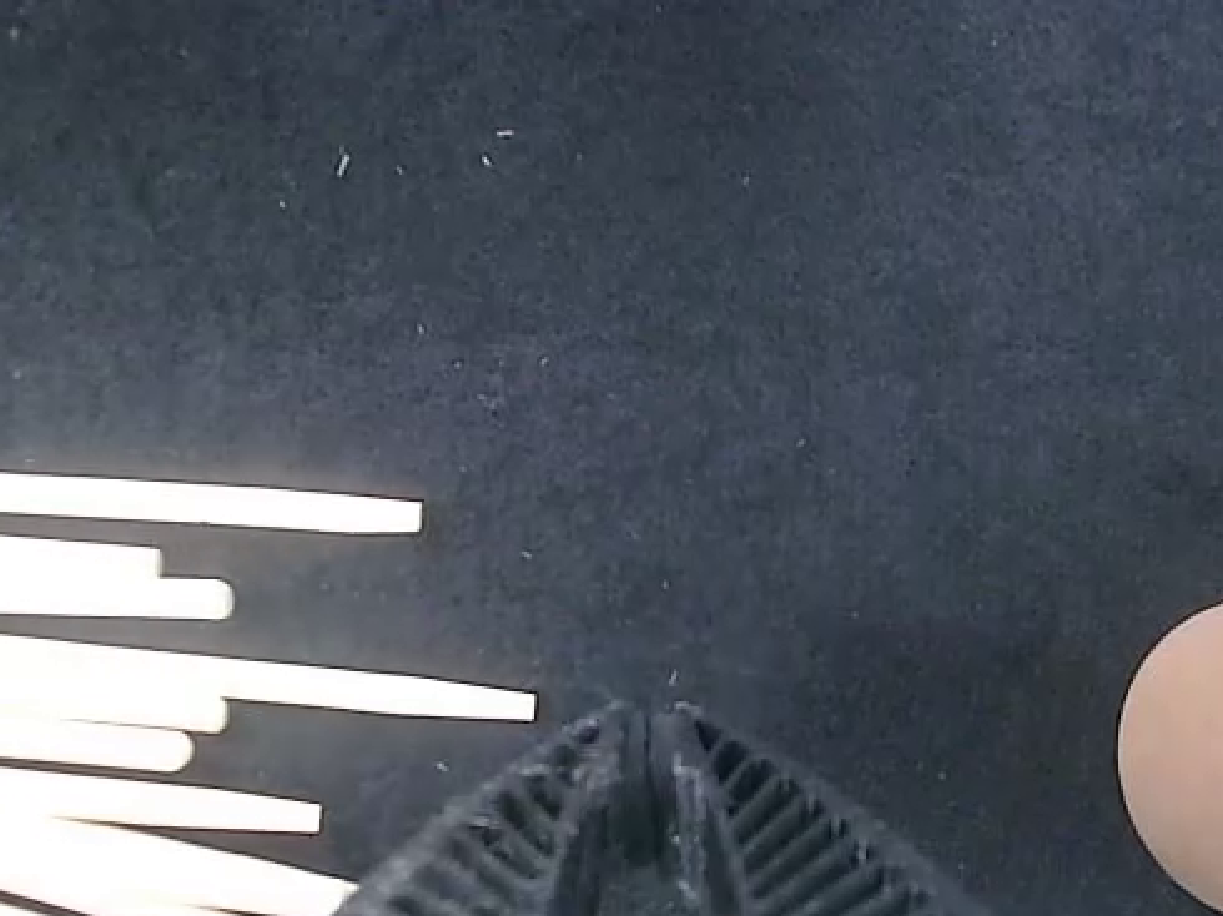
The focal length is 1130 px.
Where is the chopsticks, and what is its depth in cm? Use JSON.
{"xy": [111, 602], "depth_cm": 16.7}
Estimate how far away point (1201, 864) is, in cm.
15.5
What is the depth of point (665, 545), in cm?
17.5
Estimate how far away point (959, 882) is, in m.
0.171
